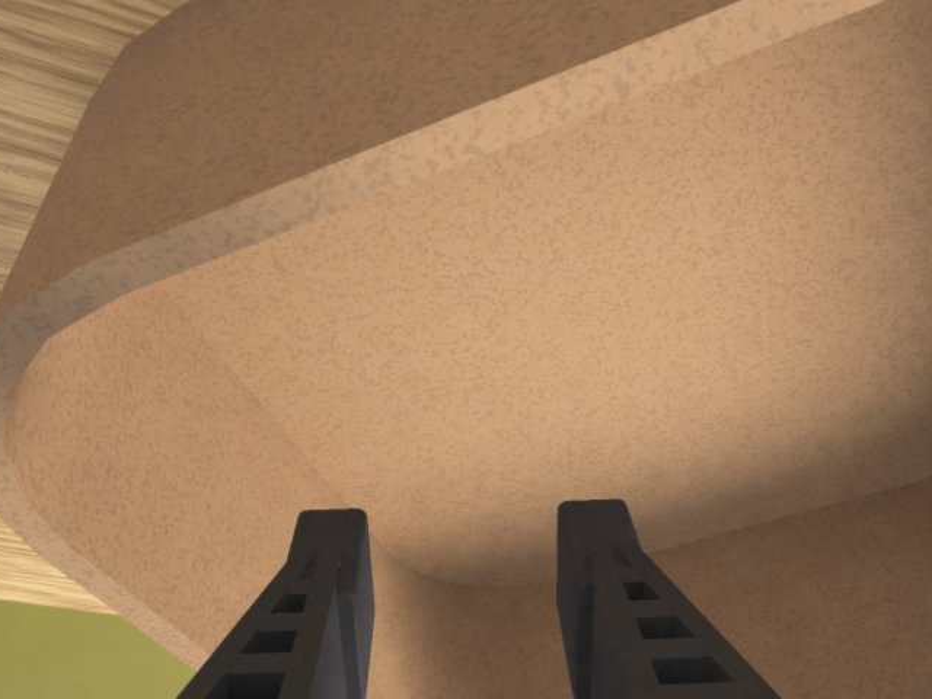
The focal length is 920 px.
What's the along-axis gap between the gripper tips and the bin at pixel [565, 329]? 10.6 centimeters.
Calculate the end-effector-frame translation, excluding approach, that aligns the gripper with the spot at pixel [915, 179]. 10.8 centimeters to the right, then 4.0 centimeters up.
Find the depth of the spot at pixel [864, 607]. 28.0 centimeters.
How far away along the pointing direction is the spot at pixel [510, 663] from the gripper fingertips? 12.4 centimeters.
For the bin, what's the left/right correction for the gripper? 2.9 centimeters to the right.
Is the spot at pixel [510, 663] on the left or right of the gripper as seen in the photo? Right.
Left or right: where is the spot at pixel [864, 607] relative to the jaws? Right.
